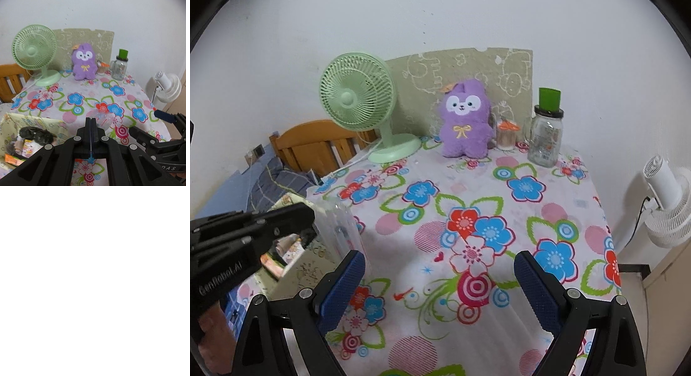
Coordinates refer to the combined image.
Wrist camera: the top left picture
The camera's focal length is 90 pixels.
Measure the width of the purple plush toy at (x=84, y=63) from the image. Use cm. ~13 centimetres.
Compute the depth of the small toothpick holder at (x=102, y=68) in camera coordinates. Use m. ~0.54 metres.
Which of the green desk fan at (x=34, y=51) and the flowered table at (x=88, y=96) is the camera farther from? The flowered table.
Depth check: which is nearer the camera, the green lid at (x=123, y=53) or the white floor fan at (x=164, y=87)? The green lid.
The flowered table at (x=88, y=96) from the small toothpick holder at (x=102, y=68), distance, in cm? ~23 centimetres.
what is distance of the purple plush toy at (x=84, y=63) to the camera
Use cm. ~47 centimetres.
